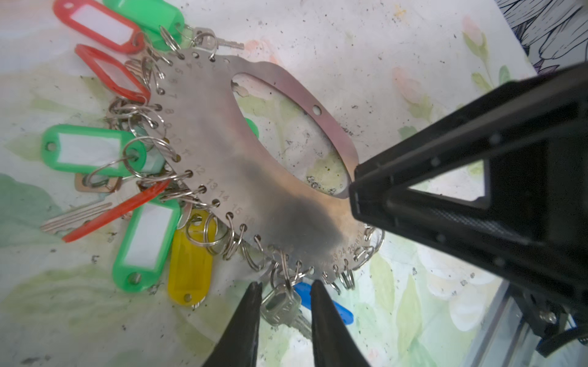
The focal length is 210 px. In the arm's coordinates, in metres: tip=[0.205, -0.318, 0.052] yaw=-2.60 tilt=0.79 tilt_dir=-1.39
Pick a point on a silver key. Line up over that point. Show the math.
Silver key: at (279, 305)
Spot straight below the gripper: (267, 282)
Gap right in the picture ≈ 0.007 m
Gap up in the picture ≈ -0.012 m
Picture right, in the arm's axes = (cos(yaw), sin(yaw)) = (cos(-2.60), sin(-2.60)) = (-0.857, -0.516)
Picture up, in the arm's axes = (-sin(yaw), cos(yaw)) = (0.516, -0.857)
Move = gap right × picture right + gap up × picture up = 0.007 × (-0.857, -0.516) + (-0.012) × (0.516, -0.857) = (-0.012, 0.007) m
Target = tip + move = (0.205, -0.318) + (-0.012, 0.007) = (0.193, -0.311) m
Length of the move = √((-0.012)² + 0.007²) = 0.014 m
Lined up before moving (within 0.02 m)? 0.014 < 0.02, so yes
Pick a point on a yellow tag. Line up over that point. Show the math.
Yellow tag: at (190, 264)
Spot straight below the gripper: (267, 282)
Gap right in the picture ≈ -0.044 m
Gap up in the picture ≈ 0.011 m
Picture right, in the arm's axes = (cos(yaw), sin(yaw)) = (cos(-2.60), sin(-2.60)) = (-0.857, -0.516)
Picture up, in the arm's axes = (-sin(yaw), cos(yaw)) = (0.516, -0.857)
Move = gap right × picture right + gap up × picture up = -0.044 × (-0.857, -0.516) + 0.011 × (0.516, -0.857) = (0.043, 0.013) m
Target = tip + move = (0.205, -0.318) + (0.043, 0.013) = (0.248, -0.305) m
Length of the move = √(0.043² + 0.013²) = 0.045 m
Lined up before moving (within 0.02 m)? 0.045 ≥ 0.02, so no
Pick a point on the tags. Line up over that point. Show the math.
Tags: at (109, 219)
Spot straight below the gripper: (267, 282)
Gap right in the picture ≈ -0.085 m
Gap up in the picture ≈ 0.034 m
Picture right, in the arm's axes = (cos(yaw), sin(yaw)) = (cos(-2.60), sin(-2.60)) = (-0.857, -0.516)
Picture up, in the arm's axes = (-sin(yaw), cos(yaw)) = (0.516, -0.857)
Move = gap right × picture right + gap up × picture up = -0.085 × (-0.857, -0.516) + 0.034 × (0.516, -0.857) = (0.090, 0.015) m
Target = tip + move = (0.205, -0.318) + (0.090, 0.015) = (0.295, -0.303) m
Length of the move = √(0.090² + 0.015²) = 0.091 m
Lined up before moving (within 0.02 m)? 0.091 ≥ 0.02, so no
